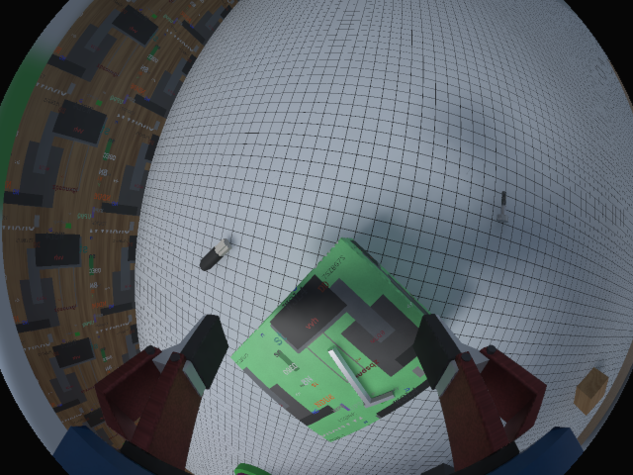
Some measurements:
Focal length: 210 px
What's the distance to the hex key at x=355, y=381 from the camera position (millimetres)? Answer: 107 mm
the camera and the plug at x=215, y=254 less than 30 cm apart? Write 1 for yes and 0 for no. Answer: 1
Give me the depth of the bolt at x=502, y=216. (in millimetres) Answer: 130 mm
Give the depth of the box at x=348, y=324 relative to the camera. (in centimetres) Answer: 11.4 cm
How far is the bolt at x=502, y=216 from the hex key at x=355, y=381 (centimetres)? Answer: 17.0 cm
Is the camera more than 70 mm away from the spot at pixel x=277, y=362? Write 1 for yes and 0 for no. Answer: 1
